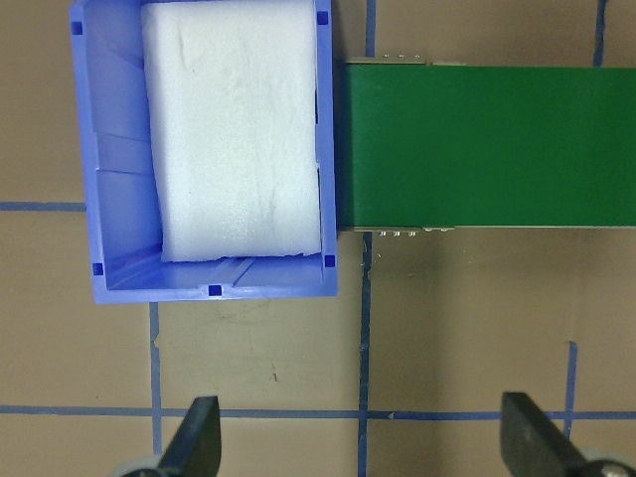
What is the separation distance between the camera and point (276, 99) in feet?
1.51

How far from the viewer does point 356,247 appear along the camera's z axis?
1.690 feet

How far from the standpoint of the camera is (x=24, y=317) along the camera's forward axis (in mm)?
525

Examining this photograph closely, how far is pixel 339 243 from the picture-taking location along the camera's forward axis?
1.691 ft

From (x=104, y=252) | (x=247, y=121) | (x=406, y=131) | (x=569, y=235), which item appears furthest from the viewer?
(x=569, y=235)

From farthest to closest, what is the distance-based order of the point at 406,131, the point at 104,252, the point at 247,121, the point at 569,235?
the point at 569,235
the point at 247,121
the point at 406,131
the point at 104,252

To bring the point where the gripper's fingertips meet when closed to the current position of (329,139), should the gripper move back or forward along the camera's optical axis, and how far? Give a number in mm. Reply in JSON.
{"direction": "forward", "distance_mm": 203}

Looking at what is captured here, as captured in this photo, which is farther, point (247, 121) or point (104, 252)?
point (247, 121)

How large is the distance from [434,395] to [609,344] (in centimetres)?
20.9

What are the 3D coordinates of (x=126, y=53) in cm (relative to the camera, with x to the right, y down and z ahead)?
(-18.0, -17.4, 42.7)

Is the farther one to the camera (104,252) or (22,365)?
(22,365)

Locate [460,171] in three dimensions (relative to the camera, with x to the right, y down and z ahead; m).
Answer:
(0.132, -0.065, 0.435)

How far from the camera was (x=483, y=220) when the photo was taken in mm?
440

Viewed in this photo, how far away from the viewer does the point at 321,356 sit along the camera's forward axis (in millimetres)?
530

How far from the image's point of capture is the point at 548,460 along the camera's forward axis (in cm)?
11.3

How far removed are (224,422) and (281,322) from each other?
13.9 centimetres

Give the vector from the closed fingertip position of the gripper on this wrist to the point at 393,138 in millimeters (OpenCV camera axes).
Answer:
(55, -153, 271)

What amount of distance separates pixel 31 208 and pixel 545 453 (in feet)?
1.82

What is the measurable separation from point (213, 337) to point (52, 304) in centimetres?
18.6

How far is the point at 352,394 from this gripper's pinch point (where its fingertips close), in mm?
395

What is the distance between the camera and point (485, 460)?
1.788ft

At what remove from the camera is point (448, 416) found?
0.54m

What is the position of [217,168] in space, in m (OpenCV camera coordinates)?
(-0.105, -0.073, 0.469)

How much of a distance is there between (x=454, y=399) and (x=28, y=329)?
0.50m

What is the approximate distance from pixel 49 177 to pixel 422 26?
0.44 metres

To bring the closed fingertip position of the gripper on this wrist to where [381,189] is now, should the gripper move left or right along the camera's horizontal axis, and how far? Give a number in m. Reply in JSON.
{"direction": "right", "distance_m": 0.045}
